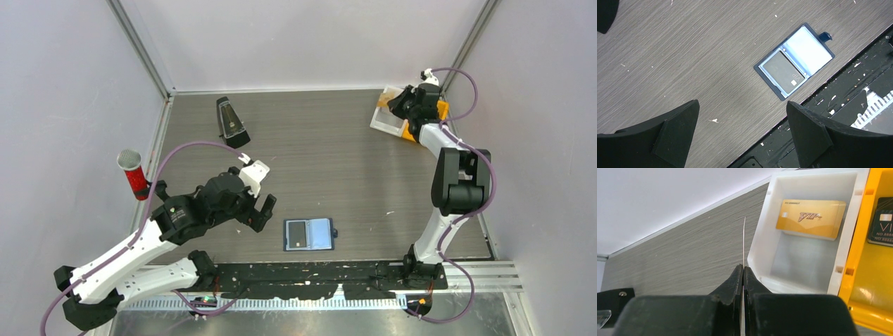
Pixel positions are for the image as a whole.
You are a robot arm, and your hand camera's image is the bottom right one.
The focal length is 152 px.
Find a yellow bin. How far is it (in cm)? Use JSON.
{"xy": [873, 280], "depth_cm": 20.1}
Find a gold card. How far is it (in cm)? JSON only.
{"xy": [810, 217], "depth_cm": 22.9}
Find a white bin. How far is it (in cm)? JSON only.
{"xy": [764, 248], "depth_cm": 24.6}
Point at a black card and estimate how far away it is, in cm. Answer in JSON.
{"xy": [881, 226], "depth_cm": 18.8}
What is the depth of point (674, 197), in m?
0.38
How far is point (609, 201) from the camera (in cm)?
37.1
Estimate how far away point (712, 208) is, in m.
0.40
